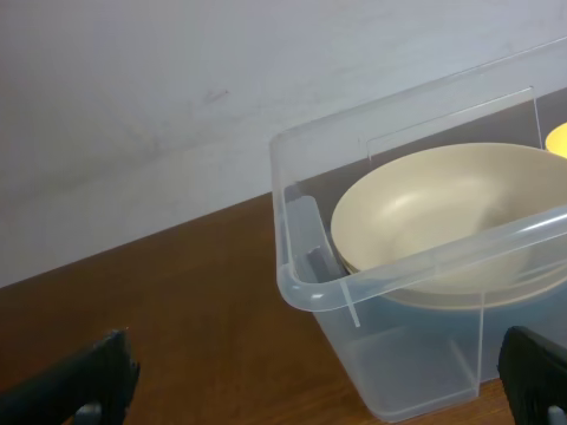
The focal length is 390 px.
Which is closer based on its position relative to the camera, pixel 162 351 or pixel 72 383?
pixel 72 383

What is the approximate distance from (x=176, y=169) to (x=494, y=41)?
1.724 feet

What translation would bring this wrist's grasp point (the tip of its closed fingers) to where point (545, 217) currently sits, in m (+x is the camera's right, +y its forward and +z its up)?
(0.104, 0.059, 0.032)

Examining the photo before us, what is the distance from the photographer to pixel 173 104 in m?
0.573

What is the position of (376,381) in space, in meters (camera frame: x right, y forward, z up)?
(0.054, 0.218, -0.099)

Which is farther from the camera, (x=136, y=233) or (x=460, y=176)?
(x=136, y=233)

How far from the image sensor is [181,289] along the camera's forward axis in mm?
478

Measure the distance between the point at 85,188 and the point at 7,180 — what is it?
0.108 m

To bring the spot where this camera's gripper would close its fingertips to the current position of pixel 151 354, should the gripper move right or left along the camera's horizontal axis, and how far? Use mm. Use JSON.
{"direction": "left", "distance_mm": 138}

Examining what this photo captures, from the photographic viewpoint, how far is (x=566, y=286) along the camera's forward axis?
193mm

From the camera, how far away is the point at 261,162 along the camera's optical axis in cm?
61.7

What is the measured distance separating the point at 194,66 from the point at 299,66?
0.148m

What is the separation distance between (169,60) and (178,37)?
1.35 inches

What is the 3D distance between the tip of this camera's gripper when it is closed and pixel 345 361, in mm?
123

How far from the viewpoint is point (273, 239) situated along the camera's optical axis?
19.76 inches

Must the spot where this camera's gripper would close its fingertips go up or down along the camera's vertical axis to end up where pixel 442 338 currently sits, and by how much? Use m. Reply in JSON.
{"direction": "down", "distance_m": 0.034}

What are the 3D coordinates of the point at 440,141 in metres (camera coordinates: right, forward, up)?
(0.174, 0.410, 0.079)

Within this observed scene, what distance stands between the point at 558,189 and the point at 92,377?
13.57 inches

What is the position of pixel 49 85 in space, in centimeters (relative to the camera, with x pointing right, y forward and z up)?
(-32.0, 55.8, 17.5)

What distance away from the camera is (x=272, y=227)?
529mm

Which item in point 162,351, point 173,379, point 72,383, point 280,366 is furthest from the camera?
point 162,351

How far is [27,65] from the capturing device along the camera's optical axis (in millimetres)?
546

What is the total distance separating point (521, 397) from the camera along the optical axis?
0.266 ft

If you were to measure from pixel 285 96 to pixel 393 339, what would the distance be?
1.484 ft

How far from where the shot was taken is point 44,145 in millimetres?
592

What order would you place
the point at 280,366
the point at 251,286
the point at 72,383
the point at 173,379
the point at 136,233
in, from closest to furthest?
1. the point at 72,383
2. the point at 280,366
3. the point at 173,379
4. the point at 251,286
5. the point at 136,233
